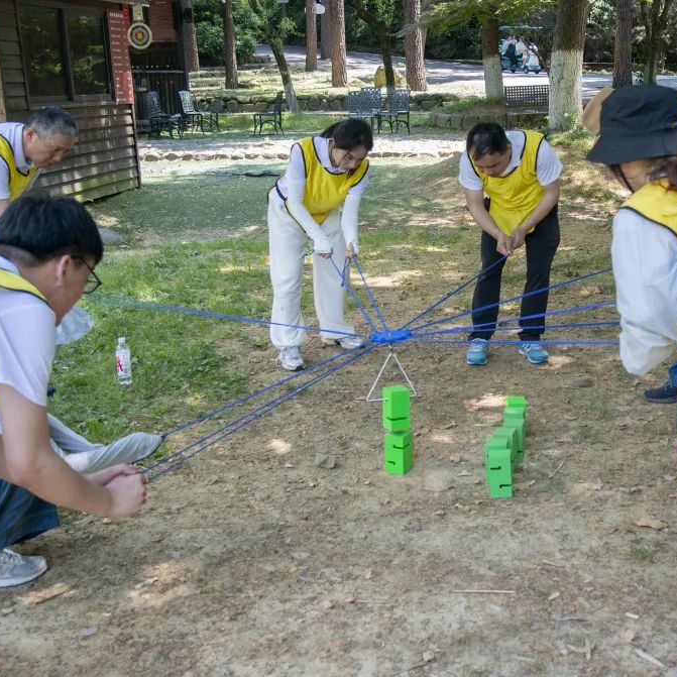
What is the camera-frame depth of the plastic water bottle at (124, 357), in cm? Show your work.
Edge pixels: (122, 336), (124, 385)
Actual size parallel to the image plane ≈ 29.7 cm
Size in the image = √((124 − 122)² + (385 − 336)²) = 49 px
Focal length ≈ 900 px
Depth = focal length × actual size / size in the image = 900 × 29.7 / 49 = 545.5 cm
